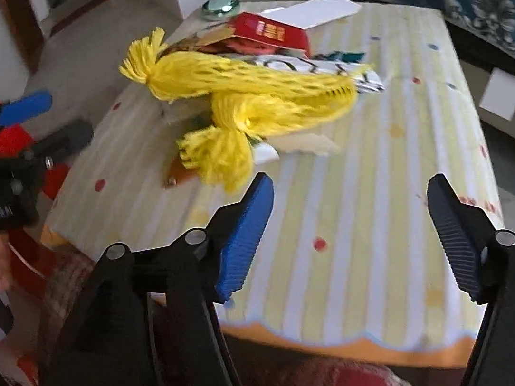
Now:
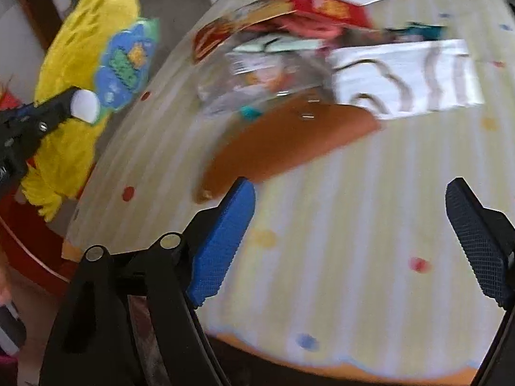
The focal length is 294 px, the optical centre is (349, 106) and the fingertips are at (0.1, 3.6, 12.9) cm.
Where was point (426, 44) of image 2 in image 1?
[343, 66]
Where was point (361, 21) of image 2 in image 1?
[298, 43]
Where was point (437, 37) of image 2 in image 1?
[356, 60]
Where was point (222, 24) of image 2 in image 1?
[181, 46]
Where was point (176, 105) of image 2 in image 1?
[142, 114]
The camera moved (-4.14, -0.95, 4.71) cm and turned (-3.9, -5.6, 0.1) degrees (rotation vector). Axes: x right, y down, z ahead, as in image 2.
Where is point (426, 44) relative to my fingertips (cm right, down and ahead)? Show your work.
Match in image 1: (343, 66)
Lens distortion: too large to triangulate
Estimated depth ≈ 25.0 cm
Right of the camera ≈ 6.8 cm
Down from the camera ≈ -5.5 cm
Offset = (right, down, depth) - fingertips = (6.8, -5.5, 25.0) - (0.1, 3.6, 12.9) = (6.7, -9.1, 12.1) cm
Between the fingers? no
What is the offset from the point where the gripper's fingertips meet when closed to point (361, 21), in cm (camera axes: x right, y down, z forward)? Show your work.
Match in image 1: (298, 43)
Lens distortion: too large to triangulate
Estimated depth ≈ 27.5 cm
Right of the camera ≈ 1.1 cm
Down from the camera ≈ -8.2 cm
Offset = (right, down, depth) - fingertips = (1.1, -8.2, 27.5) - (0.1, 3.6, 12.9) = (1.0, -11.8, 14.6) cm
Between the fingers? no
